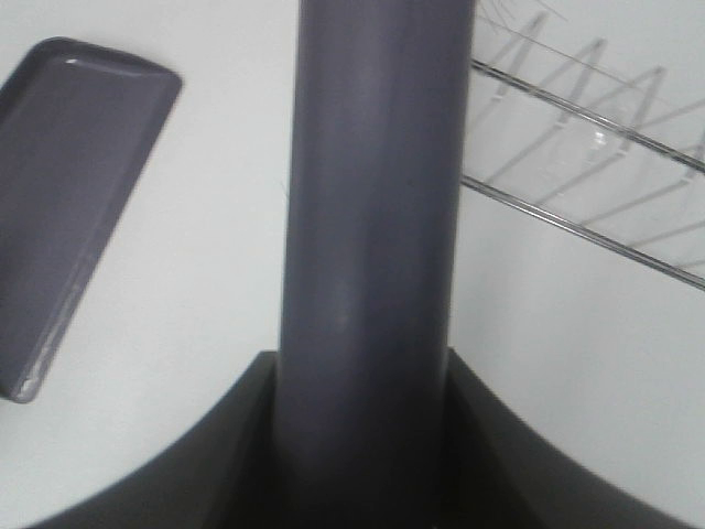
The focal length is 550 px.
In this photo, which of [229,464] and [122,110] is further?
[122,110]

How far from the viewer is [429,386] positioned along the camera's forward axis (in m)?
0.095

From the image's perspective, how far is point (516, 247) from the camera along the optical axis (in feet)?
1.265

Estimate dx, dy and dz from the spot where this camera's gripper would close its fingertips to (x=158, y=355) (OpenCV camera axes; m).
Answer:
(-0.123, 0.038, 0.229)

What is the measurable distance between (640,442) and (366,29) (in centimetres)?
38.5

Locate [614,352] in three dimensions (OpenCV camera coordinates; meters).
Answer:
(0.180, 0.073, 0.383)

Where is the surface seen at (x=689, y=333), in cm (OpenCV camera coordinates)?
(23.6, 6.2, 39.1)

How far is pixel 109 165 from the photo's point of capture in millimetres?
358

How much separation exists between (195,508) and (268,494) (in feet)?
0.124

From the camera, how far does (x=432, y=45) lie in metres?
0.092

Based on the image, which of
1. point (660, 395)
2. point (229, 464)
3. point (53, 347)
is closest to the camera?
point (229, 464)

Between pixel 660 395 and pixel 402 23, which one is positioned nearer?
pixel 402 23

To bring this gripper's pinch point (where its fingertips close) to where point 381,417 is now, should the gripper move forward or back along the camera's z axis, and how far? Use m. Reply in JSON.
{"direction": "back", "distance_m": 0.030}

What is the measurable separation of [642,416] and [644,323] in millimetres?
63

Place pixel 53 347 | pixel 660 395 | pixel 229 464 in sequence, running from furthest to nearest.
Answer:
pixel 660 395 → pixel 53 347 → pixel 229 464

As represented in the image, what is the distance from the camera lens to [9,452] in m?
0.334

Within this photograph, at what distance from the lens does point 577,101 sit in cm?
40.3

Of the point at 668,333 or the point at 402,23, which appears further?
the point at 668,333

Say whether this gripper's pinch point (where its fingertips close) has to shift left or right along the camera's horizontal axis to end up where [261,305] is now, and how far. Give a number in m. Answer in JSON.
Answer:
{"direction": "left", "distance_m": 0.060}

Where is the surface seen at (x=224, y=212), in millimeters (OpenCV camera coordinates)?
(-85, -22, 364)

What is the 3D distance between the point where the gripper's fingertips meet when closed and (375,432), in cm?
3.1

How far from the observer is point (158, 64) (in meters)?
0.369

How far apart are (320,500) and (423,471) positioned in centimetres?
1.8

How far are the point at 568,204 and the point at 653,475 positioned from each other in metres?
0.192

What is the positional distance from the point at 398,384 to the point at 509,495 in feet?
0.089

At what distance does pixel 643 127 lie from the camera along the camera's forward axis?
406 millimetres

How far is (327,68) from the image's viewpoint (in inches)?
3.66
